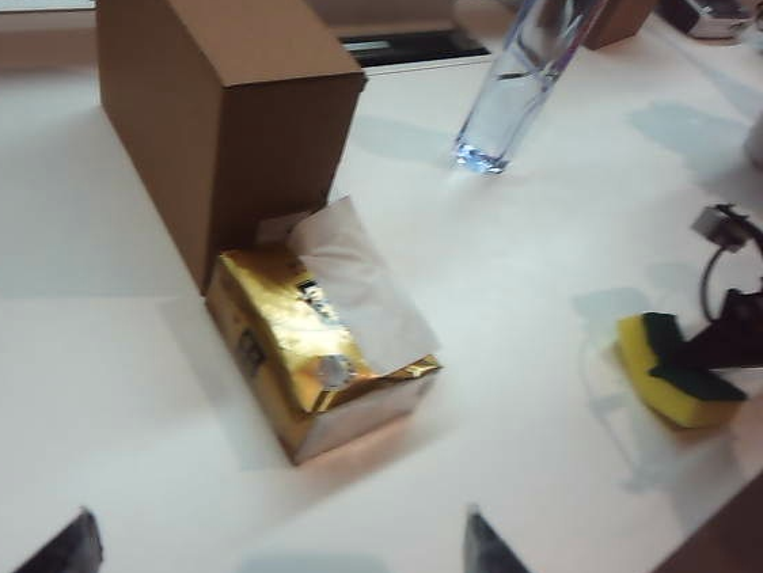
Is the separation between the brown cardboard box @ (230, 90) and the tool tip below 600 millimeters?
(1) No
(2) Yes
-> (2) Yes
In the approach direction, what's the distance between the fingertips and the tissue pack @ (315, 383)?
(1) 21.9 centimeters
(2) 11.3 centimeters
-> (1) 21.9 centimeters
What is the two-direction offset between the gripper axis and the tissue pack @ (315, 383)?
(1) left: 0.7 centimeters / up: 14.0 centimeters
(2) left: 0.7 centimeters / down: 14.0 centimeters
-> (2) left: 0.7 centimeters / down: 14.0 centimeters
